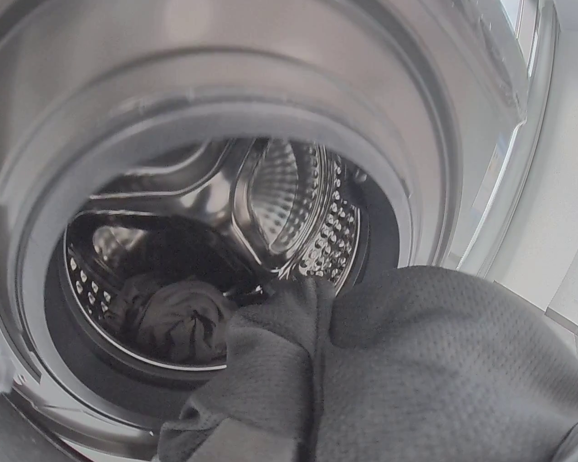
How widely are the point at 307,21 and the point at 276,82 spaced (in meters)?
0.034

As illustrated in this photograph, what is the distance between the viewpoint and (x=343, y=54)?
0.333 ft

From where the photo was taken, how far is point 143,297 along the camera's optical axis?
1.082 feet

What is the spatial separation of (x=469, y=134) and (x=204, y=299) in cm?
36.9

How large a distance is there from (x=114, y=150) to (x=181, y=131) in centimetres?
3.0

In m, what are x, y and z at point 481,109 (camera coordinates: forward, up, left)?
(0.160, 0.112, -0.179)

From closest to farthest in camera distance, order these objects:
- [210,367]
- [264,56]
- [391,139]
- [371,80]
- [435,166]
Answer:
[264,56] < [371,80] < [391,139] < [435,166] < [210,367]

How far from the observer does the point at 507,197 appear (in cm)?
146.6

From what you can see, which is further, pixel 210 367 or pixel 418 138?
pixel 210 367

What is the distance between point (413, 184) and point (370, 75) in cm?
9.7

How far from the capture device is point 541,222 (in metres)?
1.334

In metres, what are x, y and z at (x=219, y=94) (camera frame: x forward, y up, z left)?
(0.091, 0.058, 0.032)

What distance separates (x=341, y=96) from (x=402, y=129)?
0.185ft

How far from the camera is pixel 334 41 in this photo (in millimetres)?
96

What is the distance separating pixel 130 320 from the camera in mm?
310

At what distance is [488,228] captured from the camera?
1.538 meters

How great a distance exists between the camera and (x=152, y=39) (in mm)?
71

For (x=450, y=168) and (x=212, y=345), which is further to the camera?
(x=212, y=345)

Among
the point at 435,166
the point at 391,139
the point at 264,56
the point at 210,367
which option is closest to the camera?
the point at 264,56

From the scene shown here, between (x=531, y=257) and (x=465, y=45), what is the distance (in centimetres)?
235.7

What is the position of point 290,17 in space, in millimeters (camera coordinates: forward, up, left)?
(83, 97, 3)

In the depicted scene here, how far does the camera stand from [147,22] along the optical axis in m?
0.066
